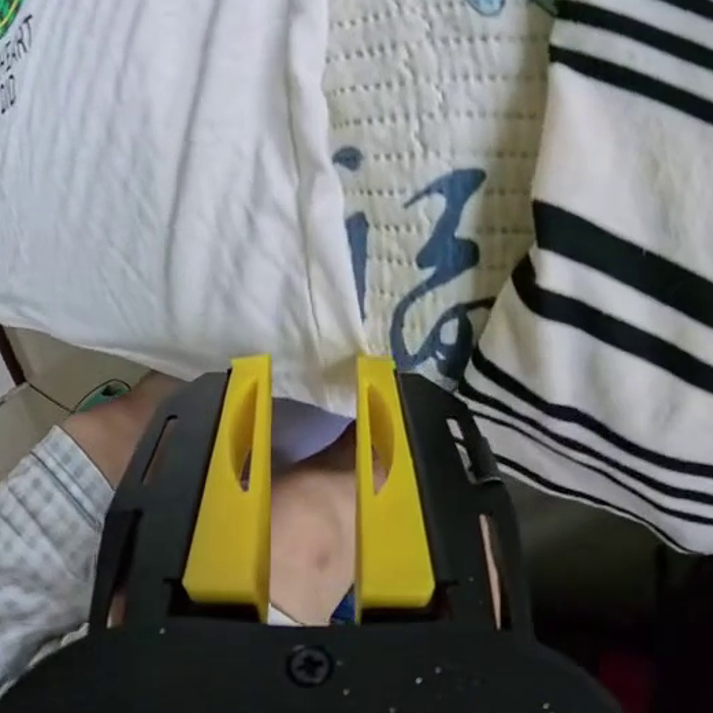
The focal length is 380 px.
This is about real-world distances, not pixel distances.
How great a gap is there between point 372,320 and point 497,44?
0.314ft

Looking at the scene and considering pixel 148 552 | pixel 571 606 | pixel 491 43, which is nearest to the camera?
pixel 148 552

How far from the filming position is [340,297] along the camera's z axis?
134 millimetres

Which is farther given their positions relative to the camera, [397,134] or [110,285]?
[110,285]

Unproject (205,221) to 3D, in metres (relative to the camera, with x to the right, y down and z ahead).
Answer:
(-0.058, -0.054, 0.138)

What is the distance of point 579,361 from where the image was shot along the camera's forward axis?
9.3cm

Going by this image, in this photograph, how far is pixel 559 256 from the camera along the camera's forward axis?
0.08 metres

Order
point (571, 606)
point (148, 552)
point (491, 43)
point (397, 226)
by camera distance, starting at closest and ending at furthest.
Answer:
point (148, 552) → point (491, 43) → point (397, 226) → point (571, 606)

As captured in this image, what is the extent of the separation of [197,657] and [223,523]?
2.7cm

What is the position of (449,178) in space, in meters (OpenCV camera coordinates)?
(0.027, -0.051, 0.103)

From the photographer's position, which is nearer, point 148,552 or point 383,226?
point 148,552

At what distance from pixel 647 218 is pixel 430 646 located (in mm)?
99

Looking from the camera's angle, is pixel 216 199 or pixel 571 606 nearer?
pixel 216 199

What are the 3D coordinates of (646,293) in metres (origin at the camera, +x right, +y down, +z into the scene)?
(0.071, -0.016, 0.079)

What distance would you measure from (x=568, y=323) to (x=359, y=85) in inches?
3.50

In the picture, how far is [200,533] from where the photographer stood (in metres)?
0.06

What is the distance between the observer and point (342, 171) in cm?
11.5

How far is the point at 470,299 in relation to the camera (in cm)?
11.7

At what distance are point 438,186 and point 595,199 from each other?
0.145 ft

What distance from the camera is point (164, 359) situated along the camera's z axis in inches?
7.50

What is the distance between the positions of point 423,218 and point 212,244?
0.08 meters

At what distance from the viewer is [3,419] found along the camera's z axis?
4.975 feet

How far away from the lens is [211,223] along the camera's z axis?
138 millimetres
